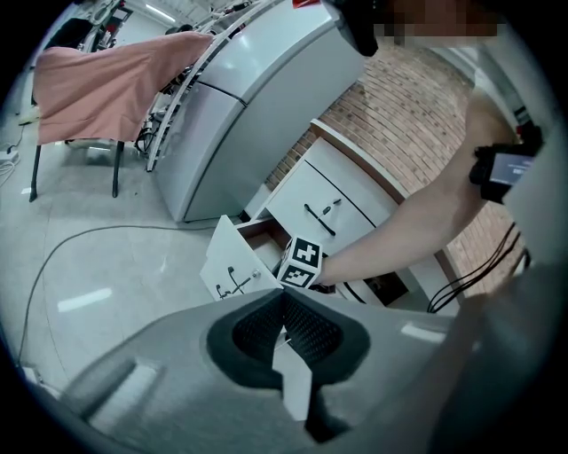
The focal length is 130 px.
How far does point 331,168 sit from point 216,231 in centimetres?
34.1

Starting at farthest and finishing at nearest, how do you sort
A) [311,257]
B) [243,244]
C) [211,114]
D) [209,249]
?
1. [211,114]
2. [209,249]
3. [243,244]
4. [311,257]

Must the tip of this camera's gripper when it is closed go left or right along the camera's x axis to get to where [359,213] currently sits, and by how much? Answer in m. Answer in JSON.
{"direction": "right", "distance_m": 0.183}

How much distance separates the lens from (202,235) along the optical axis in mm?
724

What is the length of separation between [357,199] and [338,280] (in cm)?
20.5

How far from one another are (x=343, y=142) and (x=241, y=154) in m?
0.514

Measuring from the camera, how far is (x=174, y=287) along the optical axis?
44.0 cm

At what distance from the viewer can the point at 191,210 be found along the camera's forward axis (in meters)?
0.633

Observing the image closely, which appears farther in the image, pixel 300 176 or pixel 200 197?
pixel 200 197

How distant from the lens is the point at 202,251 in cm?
65.9

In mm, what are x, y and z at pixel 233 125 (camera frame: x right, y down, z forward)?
(-200, -398, 441)

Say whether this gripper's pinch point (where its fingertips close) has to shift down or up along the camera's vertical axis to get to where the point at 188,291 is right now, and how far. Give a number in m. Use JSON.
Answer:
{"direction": "down", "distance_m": 0.233}

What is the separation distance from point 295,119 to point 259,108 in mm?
281

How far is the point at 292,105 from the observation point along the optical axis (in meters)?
0.535

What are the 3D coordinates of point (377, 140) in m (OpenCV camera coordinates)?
(0.604, -0.552, 0.681)

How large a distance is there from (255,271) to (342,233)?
23.7 centimetres

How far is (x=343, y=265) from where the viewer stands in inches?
8.97

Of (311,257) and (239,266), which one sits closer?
(311,257)

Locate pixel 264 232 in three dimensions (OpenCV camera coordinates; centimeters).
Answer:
(-9.0, 3.2, 58.4)

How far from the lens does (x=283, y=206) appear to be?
1.324ft

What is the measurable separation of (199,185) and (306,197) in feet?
1.670

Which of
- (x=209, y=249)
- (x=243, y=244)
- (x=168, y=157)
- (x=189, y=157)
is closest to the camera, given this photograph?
(x=243, y=244)

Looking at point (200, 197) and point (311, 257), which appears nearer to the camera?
point (311, 257)

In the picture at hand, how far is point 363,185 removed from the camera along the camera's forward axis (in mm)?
302

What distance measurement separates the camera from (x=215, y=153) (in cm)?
48.9

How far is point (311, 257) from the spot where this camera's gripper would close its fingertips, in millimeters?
140

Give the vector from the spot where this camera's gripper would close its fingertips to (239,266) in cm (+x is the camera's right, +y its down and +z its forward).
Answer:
(-11.4, 4.3, 18.9)
